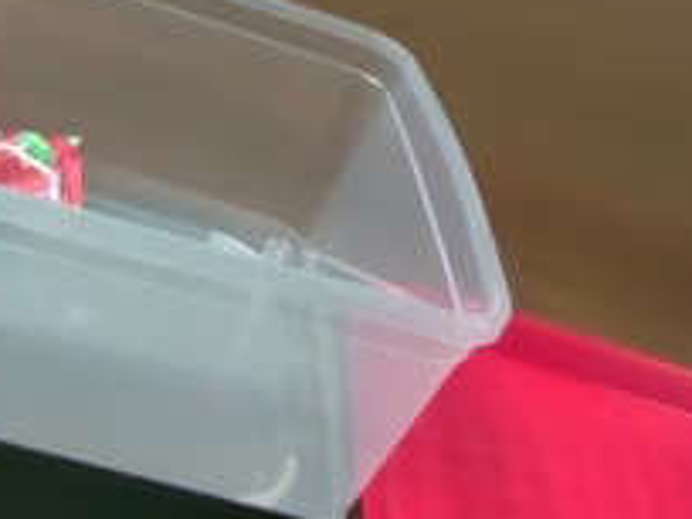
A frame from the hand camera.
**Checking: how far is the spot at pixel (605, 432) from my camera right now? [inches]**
~18.0 in

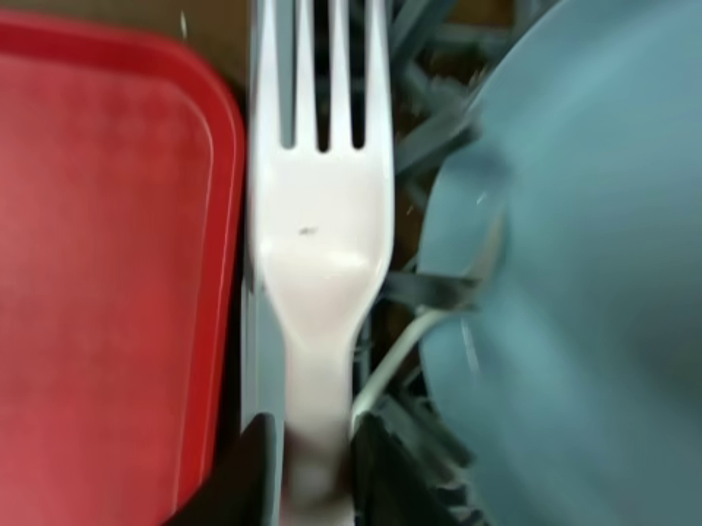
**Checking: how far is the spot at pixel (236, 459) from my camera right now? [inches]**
~2.8 in

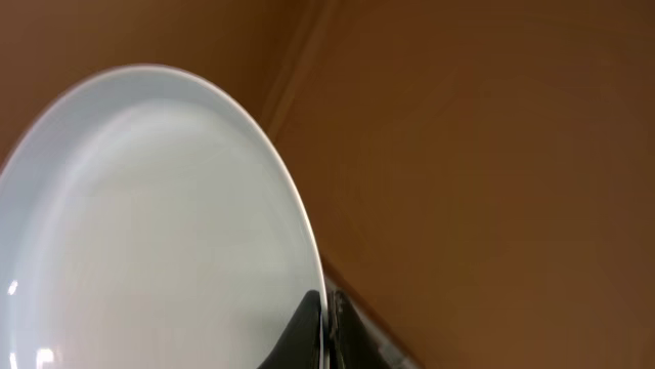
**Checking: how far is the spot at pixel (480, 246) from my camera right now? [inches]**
~18.6 in

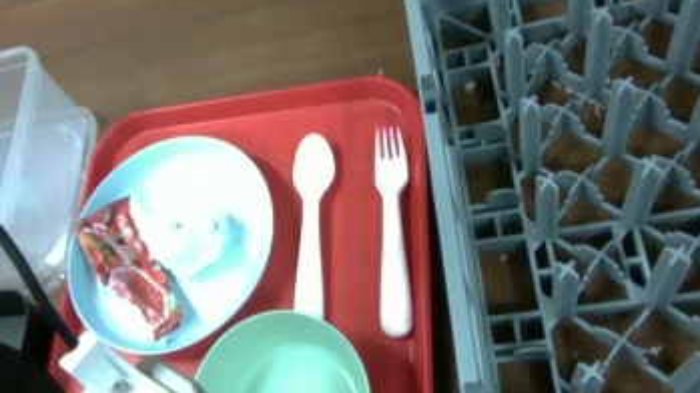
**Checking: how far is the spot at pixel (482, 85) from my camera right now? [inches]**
~19.9 in

